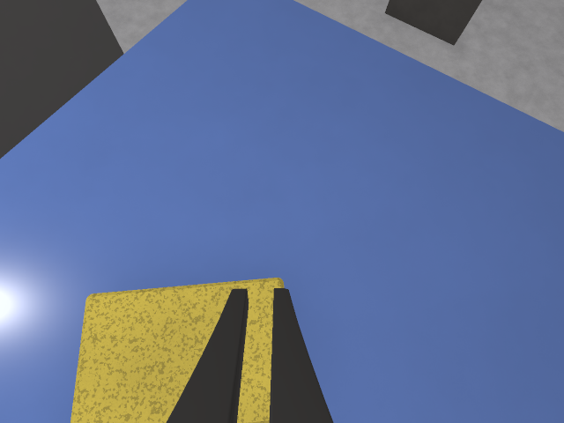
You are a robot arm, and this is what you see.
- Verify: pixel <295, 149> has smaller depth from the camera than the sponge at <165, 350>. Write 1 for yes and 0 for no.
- 0
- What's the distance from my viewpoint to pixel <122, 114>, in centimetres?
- The depth is 25.2 cm.
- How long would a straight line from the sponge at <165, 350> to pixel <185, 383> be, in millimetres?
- 20 mm
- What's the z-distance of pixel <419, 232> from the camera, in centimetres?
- The depth is 22.2 cm.
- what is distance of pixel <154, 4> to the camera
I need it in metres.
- 1.292 m from the camera.
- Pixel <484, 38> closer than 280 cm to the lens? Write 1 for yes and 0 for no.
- 1
